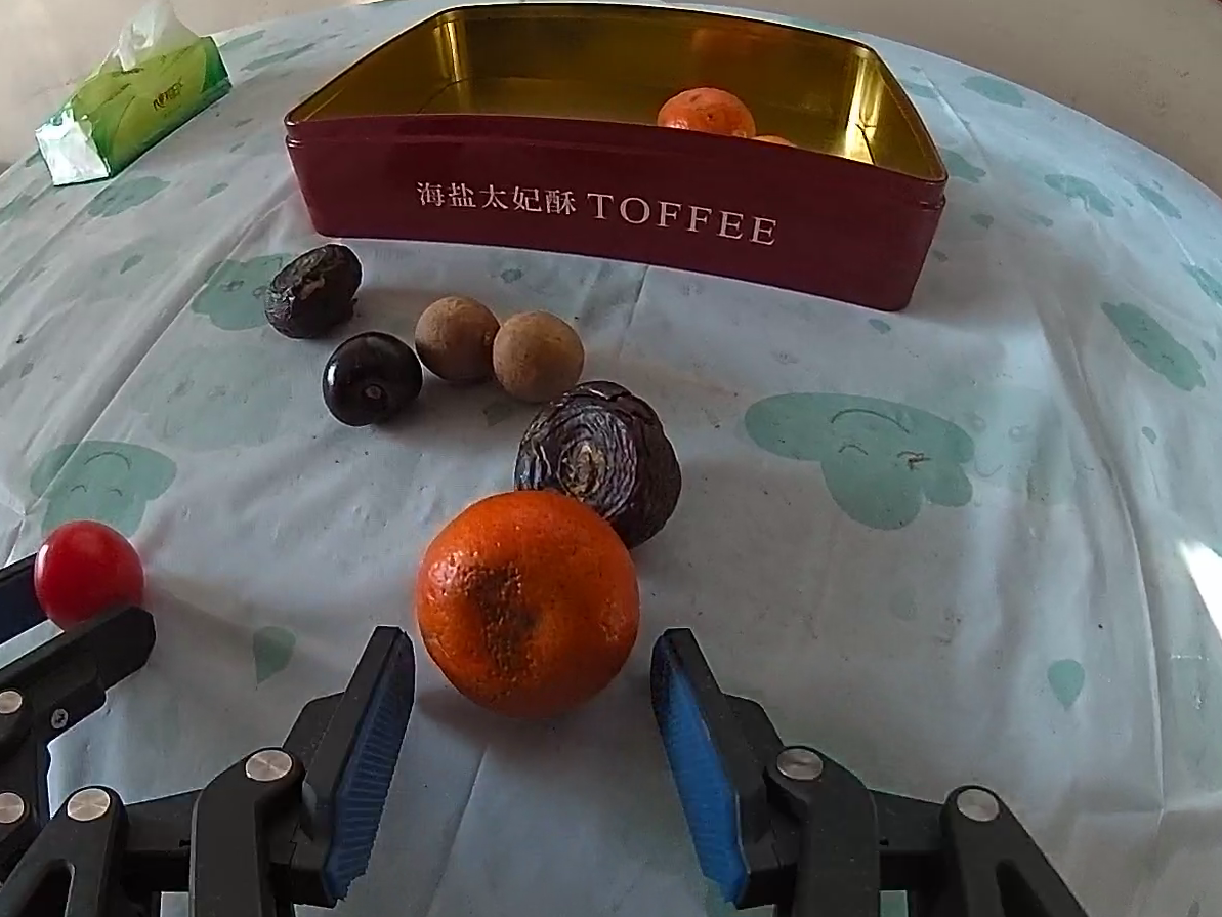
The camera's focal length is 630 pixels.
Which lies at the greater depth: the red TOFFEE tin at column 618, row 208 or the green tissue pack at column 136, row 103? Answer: I think the green tissue pack.
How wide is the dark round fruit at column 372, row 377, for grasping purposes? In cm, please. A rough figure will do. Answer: Close to 3 cm.
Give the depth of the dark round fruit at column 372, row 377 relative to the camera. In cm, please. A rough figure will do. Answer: Looks like 16 cm.
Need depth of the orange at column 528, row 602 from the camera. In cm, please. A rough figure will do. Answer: Estimated at 10 cm.
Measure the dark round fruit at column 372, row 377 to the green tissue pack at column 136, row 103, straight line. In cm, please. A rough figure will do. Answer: 36 cm
